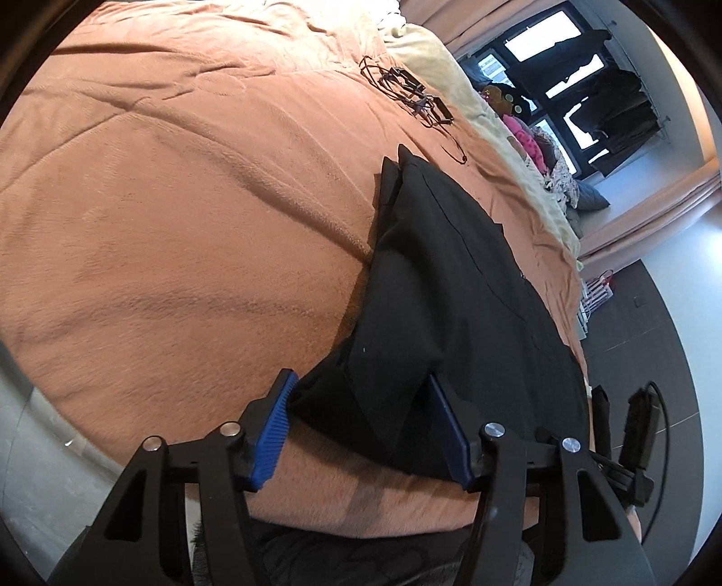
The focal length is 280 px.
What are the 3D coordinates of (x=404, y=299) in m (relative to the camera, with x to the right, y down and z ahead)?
(0.022, -0.003, 0.131)

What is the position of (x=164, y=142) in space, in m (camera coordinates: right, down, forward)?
(-0.119, -0.100, 0.117)

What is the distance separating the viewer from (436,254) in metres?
0.15

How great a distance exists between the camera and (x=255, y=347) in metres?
0.12

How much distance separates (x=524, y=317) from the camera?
13.67 inches

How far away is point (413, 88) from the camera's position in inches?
23.70

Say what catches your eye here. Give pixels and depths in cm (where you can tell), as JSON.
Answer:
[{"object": "brown bed cover", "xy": [180, 203], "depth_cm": 11.4}, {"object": "large black garment", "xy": [451, 293], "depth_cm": 14.1}, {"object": "cream blanket", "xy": [432, 59]}, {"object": "floor", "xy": [27, 450]}]

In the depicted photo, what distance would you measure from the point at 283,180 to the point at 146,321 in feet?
0.42

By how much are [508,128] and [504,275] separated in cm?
173.8

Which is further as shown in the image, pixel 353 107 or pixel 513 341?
pixel 353 107

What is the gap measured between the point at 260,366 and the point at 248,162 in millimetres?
131

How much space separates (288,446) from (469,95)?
49.83 inches

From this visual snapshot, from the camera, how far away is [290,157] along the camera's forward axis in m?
0.18

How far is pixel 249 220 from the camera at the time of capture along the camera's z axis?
14.0 centimetres

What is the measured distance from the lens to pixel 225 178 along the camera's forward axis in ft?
0.46

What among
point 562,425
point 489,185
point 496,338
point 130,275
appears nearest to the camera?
point 130,275

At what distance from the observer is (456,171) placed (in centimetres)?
55.6

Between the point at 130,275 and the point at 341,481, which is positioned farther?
the point at 341,481
